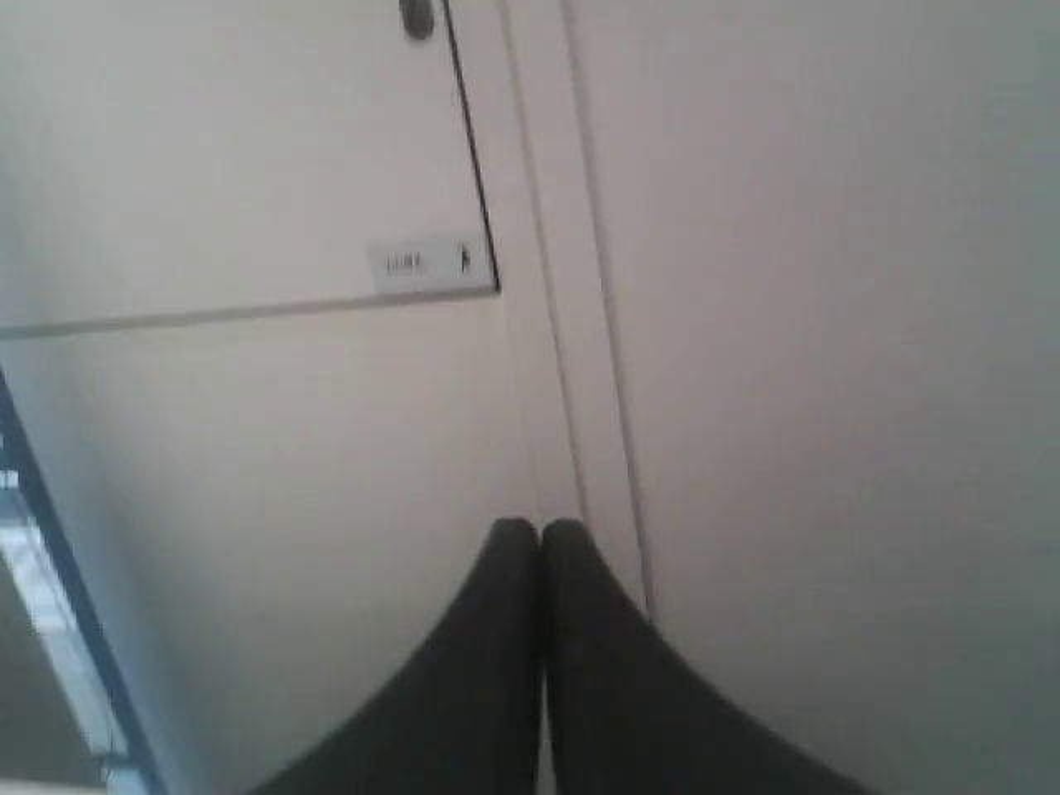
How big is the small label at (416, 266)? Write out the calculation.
True span ≈ 12.9 cm
Edges: (371, 270), (489, 261)
Span in pixels = sqrt((489 - 371)^2 + (270 - 261)^2) = 118 px
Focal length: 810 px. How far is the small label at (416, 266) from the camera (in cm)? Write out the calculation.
Depth = focal length * true span / span in pixels = 810 * 12.9 / 118 = 88.6 cm
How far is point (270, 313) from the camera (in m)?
0.908
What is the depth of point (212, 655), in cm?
112.9
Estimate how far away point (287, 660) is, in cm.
110.5
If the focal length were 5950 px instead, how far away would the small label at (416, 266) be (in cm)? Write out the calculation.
Depth = focal length * true span / span in pixels = 5950 * 12.9 / 118 = 650.5 cm
